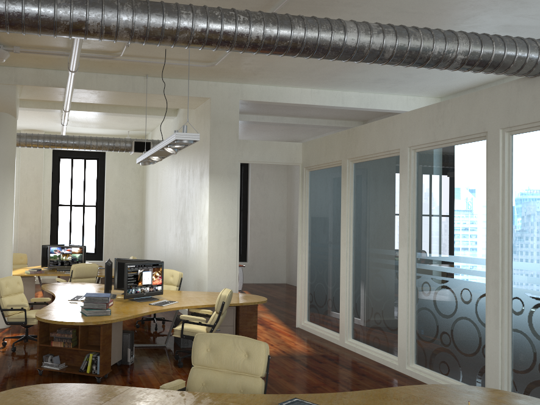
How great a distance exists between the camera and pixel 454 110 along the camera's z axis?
6872 mm

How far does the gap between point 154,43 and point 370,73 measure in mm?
5843

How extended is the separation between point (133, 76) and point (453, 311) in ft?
19.9

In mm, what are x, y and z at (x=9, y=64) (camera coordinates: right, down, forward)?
(-4230, -2290, 8247)

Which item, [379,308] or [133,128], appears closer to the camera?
[379,308]

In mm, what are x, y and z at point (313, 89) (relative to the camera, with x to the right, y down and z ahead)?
(783, -2104, 10536)

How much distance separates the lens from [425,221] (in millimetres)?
7390

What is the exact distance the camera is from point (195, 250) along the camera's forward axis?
10378 millimetres

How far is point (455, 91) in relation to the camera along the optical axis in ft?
36.2

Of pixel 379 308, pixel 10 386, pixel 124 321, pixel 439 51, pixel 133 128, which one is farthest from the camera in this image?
pixel 133 128

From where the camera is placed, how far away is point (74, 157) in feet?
51.0

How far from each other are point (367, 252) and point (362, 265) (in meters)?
0.24

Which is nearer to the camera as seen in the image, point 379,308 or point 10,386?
point 10,386

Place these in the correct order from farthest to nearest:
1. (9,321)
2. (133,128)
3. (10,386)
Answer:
(133,128), (9,321), (10,386)

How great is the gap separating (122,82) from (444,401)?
719 cm

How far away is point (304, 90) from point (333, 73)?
1.05 m

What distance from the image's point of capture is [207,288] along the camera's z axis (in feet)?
31.5

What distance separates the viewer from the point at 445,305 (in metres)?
7.03

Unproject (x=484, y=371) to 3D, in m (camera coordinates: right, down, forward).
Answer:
(2.24, 1.82, 6.47)

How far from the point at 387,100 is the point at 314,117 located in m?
2.52

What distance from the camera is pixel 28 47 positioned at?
748 centimetres

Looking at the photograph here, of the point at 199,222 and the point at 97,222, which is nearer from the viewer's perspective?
the point at 199,222

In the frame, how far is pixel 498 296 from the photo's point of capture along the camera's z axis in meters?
6.22
